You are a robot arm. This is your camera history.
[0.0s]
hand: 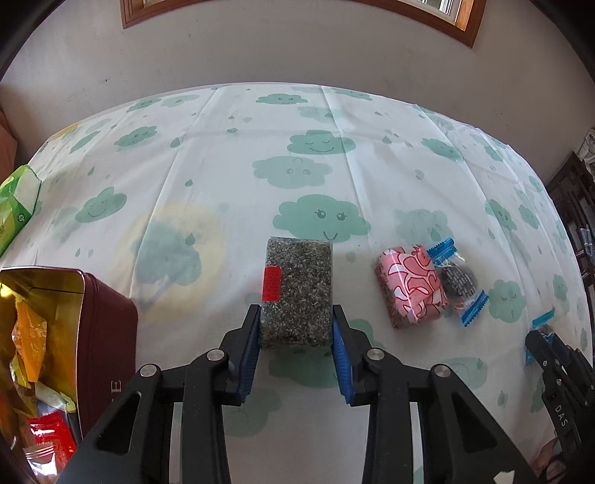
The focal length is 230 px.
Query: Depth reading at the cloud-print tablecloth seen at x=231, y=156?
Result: The camera is 19.5 centimetres from the cloud-print tablecloth seen at x=231, y=156.
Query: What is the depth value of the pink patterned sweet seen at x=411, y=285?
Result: I'd say 11.8 centimetres.
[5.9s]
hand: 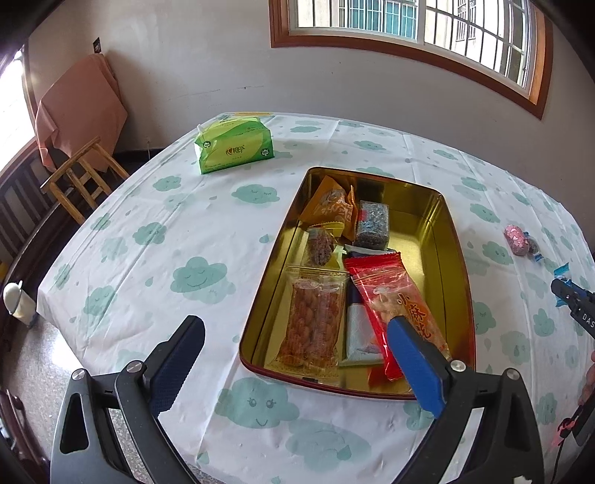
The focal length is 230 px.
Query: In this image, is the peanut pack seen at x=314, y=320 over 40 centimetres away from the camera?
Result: no
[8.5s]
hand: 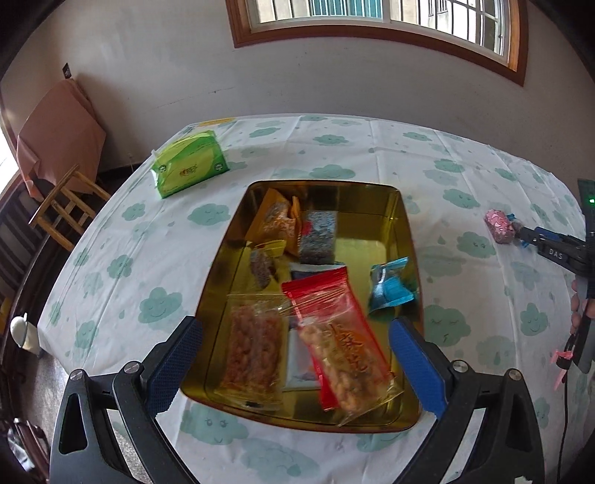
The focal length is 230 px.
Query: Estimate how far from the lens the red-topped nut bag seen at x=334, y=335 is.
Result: The red-topped nut bag seen at x=334, y=335 sits about 14.9 centimetres away.
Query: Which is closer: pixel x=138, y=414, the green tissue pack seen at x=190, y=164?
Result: Looks like pixel x=138, y=414.
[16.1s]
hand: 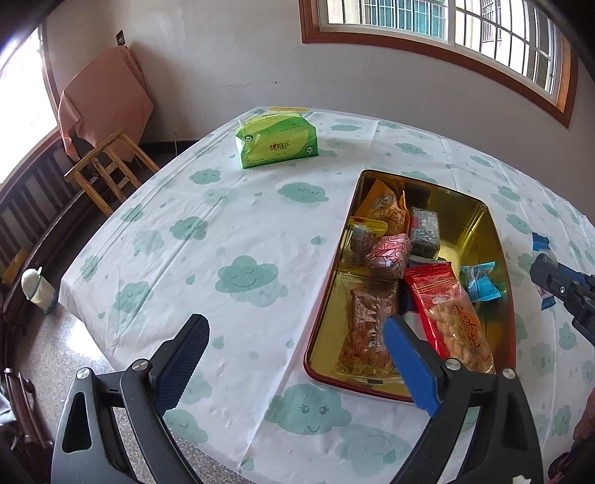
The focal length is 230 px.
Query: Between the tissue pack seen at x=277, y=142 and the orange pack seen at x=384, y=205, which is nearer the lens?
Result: The nearer one is the orange pack.
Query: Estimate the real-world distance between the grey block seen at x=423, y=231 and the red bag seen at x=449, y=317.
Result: That's roughly 11.0 centimetres.
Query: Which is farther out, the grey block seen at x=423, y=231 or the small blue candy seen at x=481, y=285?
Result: It would be the grey block.
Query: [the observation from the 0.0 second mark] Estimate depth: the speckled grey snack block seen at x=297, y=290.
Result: The speckled grey snack block seen at x=297, y=290 sits about 10.9 centimetres away.
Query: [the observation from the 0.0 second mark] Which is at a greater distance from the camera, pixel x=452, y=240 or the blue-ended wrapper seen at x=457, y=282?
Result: I'd go with pixel x=452, y=240.
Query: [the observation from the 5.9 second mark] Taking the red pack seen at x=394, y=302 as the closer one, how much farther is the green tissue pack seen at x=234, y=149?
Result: It's 19.2 centimetres farther away.
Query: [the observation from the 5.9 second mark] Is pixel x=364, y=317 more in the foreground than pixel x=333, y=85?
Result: yes
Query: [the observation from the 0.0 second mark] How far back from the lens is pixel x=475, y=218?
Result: 18.5 centimetres, roughly.
